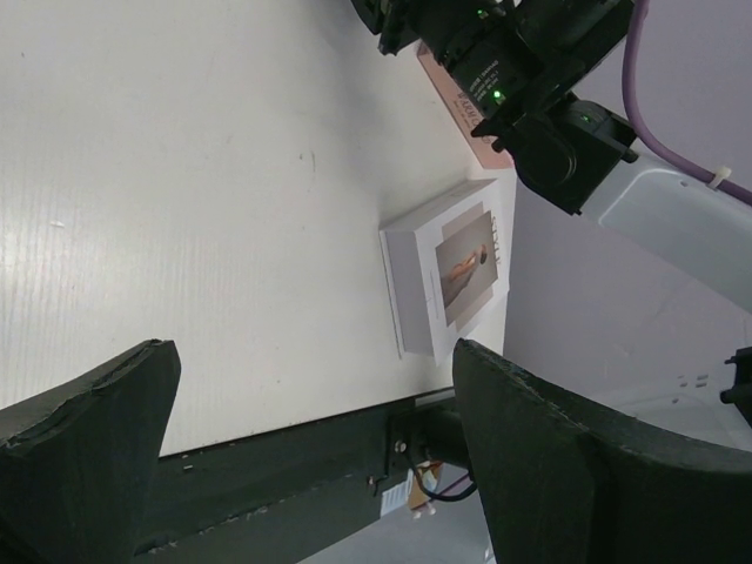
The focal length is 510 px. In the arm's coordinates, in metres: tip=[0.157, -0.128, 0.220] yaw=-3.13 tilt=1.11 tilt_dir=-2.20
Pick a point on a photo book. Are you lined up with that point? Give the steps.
Photo book: at (447, 276)
Where the gripper would land if it went straight down: (32, 302)
Offset right in the picture ≈ 0.408 m
Offset up in the picture ≈ -0.001 m
Picture right, in the arm's axes = (cos(yaw), sin(yaw)) = (cos(-3.13), sin(-3.13)) = (-1.000, -0.012)
Picture up, in the arm's axes = (-sin(yaw), cos(yaw)) = (0.012, -1.000)
Move = offset right × picture right + offset up × picture up = 0.408 × (-1.000, -0.012) + (-0.001) × (0.012, -1.000) = (-0.408, -0.004) m
Target = tip + move = (0.157, -0.128) + (-0.408, -0.004) = (-0.251, -0.132) m
Distance to move = √((-0.408)² + (-0.004)²) = 0.408 m
Lined up (within 0.02 m)? 0.408 ≥ 0.02, so no
